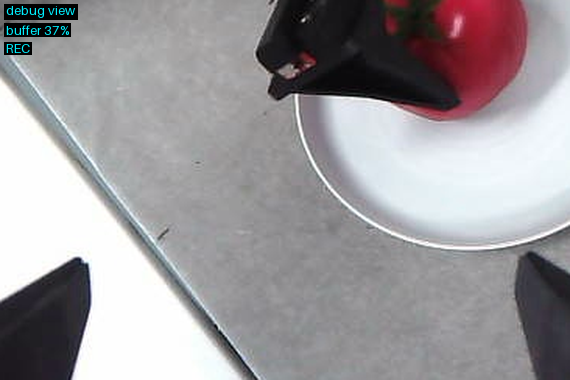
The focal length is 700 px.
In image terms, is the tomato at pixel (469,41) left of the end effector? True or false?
false
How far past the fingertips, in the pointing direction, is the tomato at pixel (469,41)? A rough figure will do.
20 centimetres
